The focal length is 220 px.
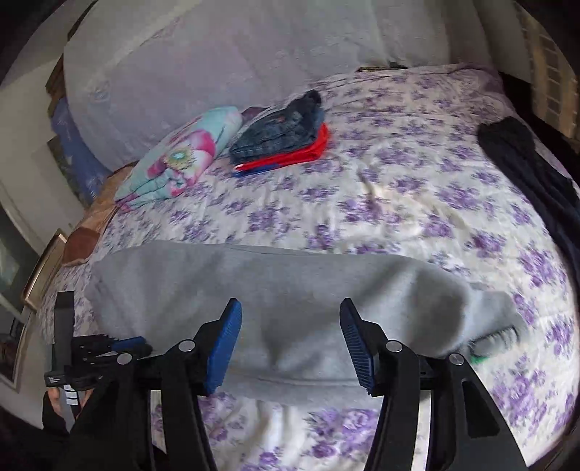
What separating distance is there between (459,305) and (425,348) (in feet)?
0.139

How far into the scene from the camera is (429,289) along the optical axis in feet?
0.499

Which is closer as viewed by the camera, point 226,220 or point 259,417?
point 259,417

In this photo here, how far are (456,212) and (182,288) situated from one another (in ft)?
1.334

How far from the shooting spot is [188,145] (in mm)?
548

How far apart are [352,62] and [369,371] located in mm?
799

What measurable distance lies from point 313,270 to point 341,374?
106mm

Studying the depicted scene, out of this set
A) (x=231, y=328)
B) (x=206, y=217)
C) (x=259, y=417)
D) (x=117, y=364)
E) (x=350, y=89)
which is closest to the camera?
(x=117, y=364)

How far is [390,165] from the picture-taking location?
0.359 metres

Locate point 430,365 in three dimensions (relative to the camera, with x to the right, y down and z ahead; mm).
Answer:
(54, 46, 66)

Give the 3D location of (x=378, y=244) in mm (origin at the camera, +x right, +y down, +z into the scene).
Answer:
(106, -3, 258)

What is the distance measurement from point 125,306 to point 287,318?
31.1 centimetres

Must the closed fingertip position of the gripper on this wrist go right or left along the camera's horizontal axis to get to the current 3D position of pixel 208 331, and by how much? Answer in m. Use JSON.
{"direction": "left", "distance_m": 0.036}

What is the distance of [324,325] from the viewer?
0.187 meters

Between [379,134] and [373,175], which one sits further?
[379,134]

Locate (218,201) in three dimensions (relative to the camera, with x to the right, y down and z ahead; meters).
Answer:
(-0.160, -0.100, 0.464)

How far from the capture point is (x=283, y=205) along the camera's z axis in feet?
1.219

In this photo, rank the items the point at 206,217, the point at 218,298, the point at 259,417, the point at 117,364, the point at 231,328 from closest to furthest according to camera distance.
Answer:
the point at 117,364, the point at 231,328, the point at 259,417, the point at 218,298, the point at 206,217

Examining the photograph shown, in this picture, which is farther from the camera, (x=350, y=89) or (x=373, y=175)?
(x=350, y=89)

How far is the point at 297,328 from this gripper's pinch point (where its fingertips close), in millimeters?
79

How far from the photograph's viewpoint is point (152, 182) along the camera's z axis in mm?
567

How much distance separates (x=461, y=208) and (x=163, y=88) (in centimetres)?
106.0

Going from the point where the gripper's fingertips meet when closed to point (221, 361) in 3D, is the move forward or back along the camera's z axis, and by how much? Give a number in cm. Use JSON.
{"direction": "back", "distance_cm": 5.0}

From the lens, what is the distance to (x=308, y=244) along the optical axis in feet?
0.971

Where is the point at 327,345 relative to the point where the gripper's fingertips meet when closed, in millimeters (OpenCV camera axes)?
(30, 49, 51)

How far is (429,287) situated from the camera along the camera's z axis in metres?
0.152

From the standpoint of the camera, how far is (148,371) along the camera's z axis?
62 mm
